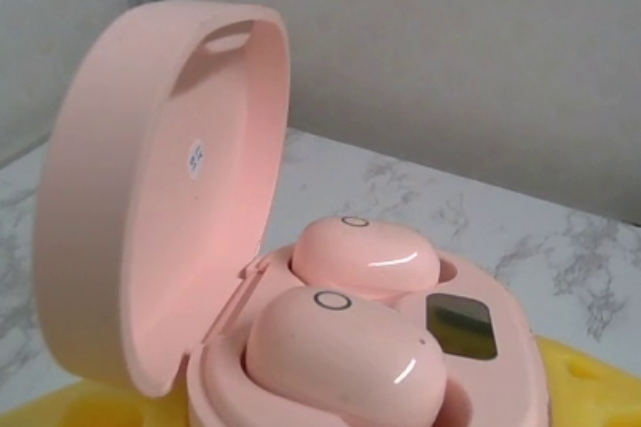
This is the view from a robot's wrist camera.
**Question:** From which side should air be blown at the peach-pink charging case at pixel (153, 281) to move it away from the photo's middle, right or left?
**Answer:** right

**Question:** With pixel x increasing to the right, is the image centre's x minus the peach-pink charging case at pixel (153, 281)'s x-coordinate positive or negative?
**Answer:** positive

